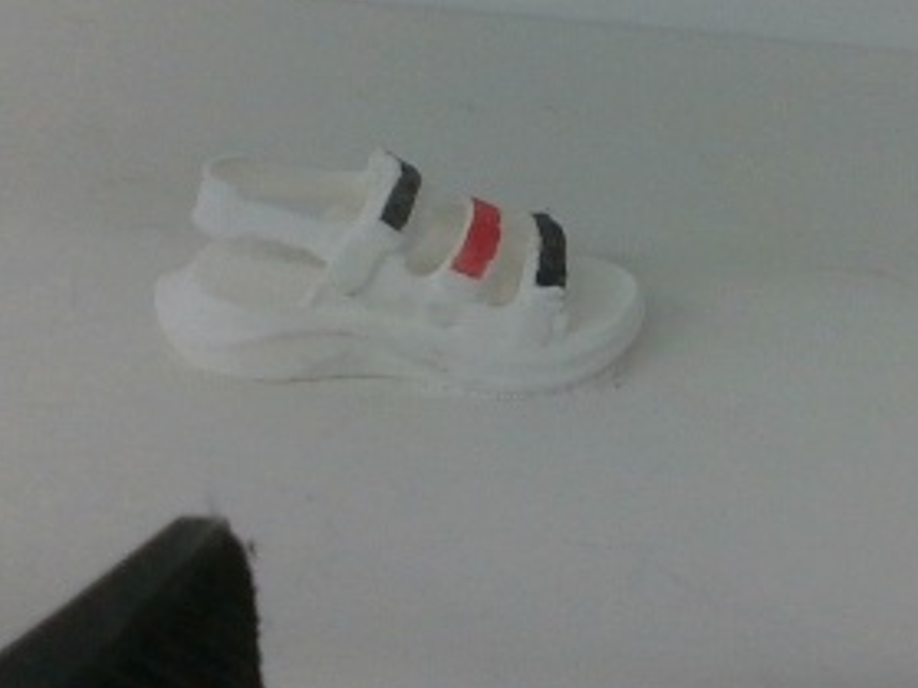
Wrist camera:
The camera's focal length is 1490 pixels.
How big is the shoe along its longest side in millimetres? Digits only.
130
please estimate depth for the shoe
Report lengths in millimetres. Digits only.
412
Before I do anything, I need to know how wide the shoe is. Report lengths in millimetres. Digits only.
61
